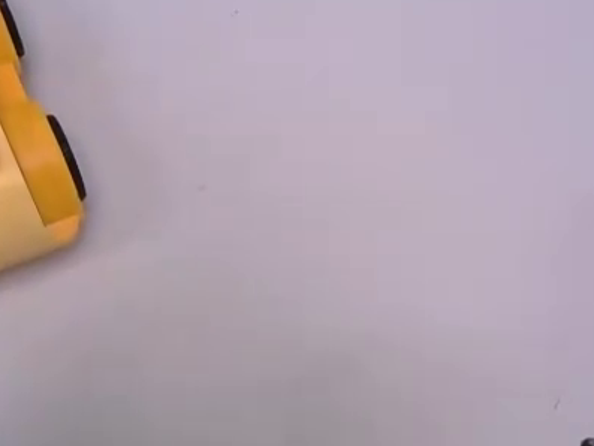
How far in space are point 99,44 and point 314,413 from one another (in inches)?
5.64

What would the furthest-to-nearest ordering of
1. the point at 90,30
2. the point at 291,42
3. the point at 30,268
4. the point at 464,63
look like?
the point at 464,63 → the point at 291,42 → the point at 90,30 → the point at 30,268

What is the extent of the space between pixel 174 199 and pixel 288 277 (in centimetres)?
4.6

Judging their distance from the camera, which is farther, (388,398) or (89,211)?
(388,398)

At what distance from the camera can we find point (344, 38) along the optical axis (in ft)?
0.75

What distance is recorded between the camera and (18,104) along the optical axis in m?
0.16

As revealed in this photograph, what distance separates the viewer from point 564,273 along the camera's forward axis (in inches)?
9.49

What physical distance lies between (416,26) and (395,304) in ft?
0.37

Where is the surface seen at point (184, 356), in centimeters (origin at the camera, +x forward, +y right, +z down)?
(18.5, -3.6, 4.3)

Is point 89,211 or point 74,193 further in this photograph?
point 89,211

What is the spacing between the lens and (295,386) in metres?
0.20

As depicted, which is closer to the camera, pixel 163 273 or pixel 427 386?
pixel 163 273

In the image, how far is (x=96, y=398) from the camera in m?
0.17

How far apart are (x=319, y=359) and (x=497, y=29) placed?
0.16 metres

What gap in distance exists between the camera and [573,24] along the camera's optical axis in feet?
0.89

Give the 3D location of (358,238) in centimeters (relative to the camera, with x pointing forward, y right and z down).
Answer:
(21.4, 2.2, 0.6)

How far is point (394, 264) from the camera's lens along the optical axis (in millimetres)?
216

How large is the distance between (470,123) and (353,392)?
0.12 metres

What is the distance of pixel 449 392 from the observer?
0.21m

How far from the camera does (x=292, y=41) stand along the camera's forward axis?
0.22m

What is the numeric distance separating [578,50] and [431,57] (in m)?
0.08

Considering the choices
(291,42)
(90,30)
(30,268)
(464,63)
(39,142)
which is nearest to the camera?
(39,142)

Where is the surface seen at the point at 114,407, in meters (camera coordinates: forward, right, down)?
(0.175, -0.056, 0.057)
